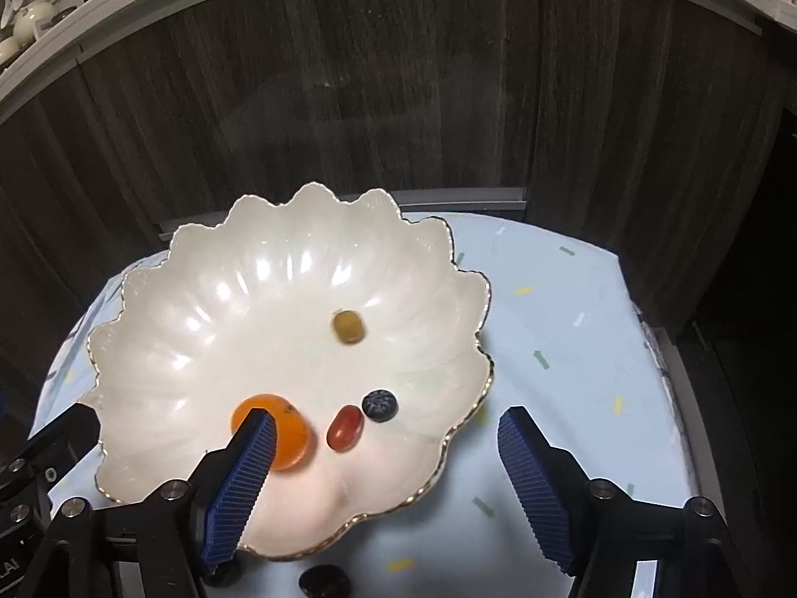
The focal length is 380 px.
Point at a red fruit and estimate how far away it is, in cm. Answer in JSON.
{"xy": [343, 427], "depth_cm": 22.2}
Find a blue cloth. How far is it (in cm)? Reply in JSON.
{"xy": [567, 331], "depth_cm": 26.6}
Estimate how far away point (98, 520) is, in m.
0.06
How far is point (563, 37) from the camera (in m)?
0.31
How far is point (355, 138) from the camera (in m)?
0.44
